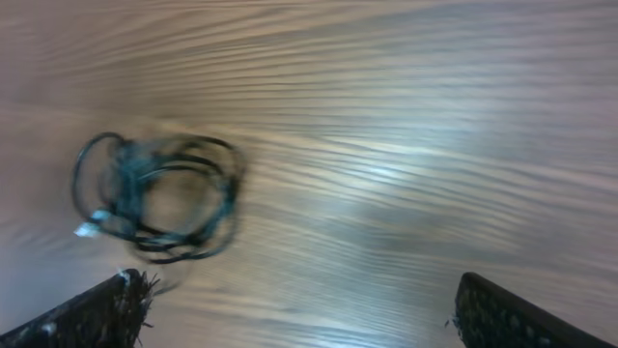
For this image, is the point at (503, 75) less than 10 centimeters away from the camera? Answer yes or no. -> No
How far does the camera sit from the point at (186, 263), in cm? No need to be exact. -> 33 centimeters
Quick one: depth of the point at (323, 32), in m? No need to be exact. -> 0.29 meters
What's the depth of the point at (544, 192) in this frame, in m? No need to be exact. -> 0.23 meters
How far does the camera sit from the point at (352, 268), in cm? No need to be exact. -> 28 centimeters
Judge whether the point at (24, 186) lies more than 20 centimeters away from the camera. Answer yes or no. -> Yes
